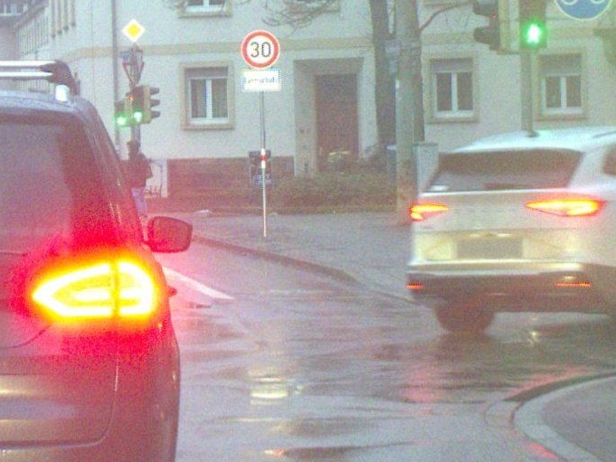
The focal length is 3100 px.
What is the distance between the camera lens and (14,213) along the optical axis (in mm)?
9682

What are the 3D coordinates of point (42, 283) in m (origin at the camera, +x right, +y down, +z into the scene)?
(-0.83, 0.16, 9.65)

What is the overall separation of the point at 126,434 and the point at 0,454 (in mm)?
398

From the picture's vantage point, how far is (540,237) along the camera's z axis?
23118 millimetres

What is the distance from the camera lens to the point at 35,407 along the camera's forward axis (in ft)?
31.5

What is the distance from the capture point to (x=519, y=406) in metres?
18.5

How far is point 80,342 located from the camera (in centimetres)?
969

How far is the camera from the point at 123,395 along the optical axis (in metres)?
9.67

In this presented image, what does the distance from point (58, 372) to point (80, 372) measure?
69 millimetres

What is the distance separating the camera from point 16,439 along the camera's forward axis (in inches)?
378

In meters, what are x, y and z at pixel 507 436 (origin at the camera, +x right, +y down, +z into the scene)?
(1.05, 1.07, 16.38)

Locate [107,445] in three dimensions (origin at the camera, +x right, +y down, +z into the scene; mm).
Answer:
(-629, 666, 9691)

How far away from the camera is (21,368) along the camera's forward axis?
9.62 metres

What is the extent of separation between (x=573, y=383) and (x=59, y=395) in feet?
20.8

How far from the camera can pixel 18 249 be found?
31.8 ft
